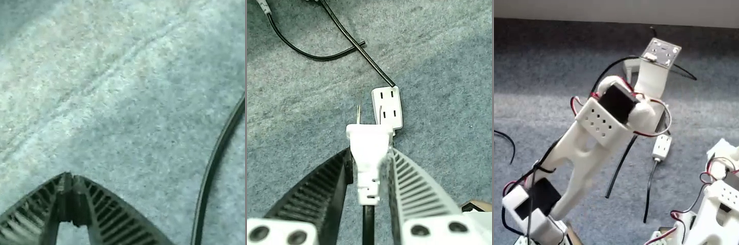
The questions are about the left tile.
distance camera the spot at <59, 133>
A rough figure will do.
Roughly 197 mm.
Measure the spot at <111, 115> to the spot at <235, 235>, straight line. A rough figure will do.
Roughly 98 mm.
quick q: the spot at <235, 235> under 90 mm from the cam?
No.
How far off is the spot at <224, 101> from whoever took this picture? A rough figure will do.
Roughly 194 mm.
